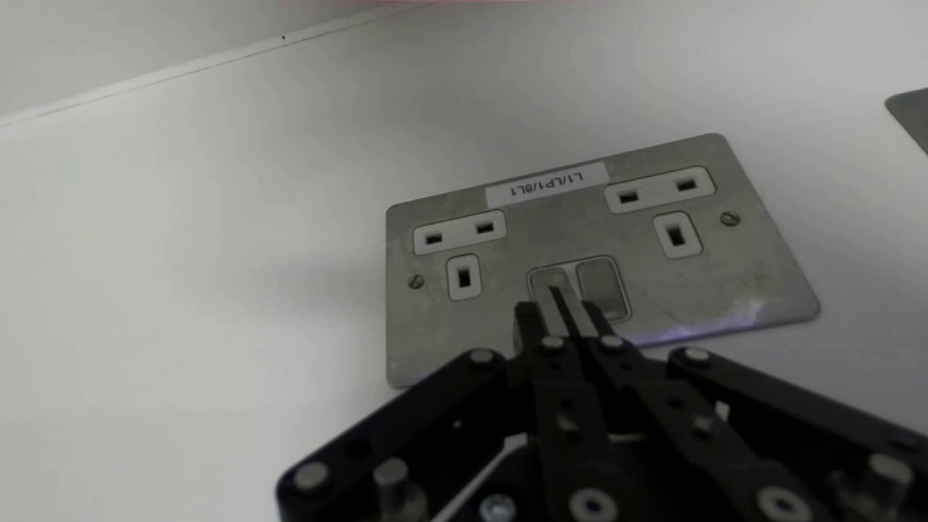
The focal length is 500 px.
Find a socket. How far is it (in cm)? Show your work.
Pixel: (572, 235)
Opposite edges: (386, 289), (775, 224)
Apparent size = √((775 - 386)² + (289 - 224)²) = 394 px
Actual size ≈ 14.6 cm
Distance = focal length × actual size / apparent size = 500 × 14.6 / 394 = 18.5 cm
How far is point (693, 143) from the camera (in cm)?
20.4
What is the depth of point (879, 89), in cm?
19.8
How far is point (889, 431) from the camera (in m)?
0.092
